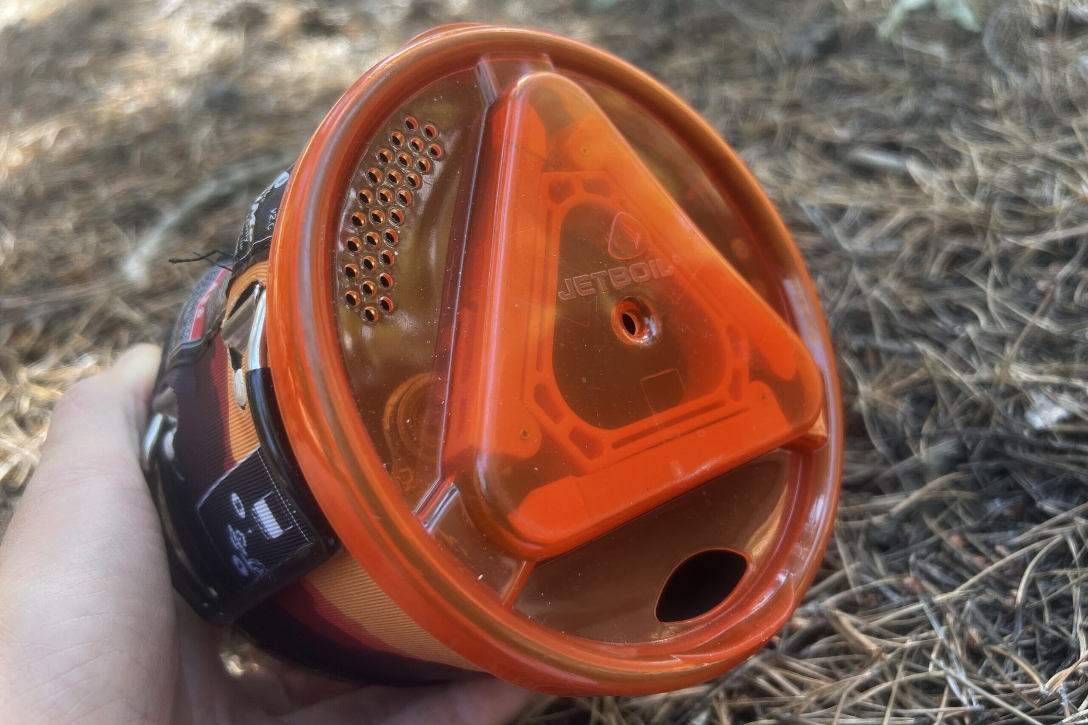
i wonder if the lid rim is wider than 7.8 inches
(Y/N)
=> N
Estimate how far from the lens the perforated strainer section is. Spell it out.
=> five inches
